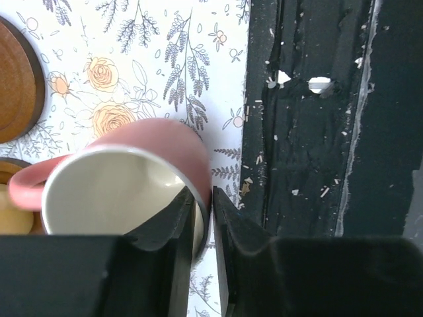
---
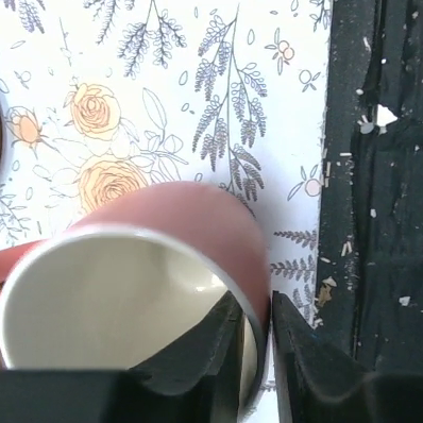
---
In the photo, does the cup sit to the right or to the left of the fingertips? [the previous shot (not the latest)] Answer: left
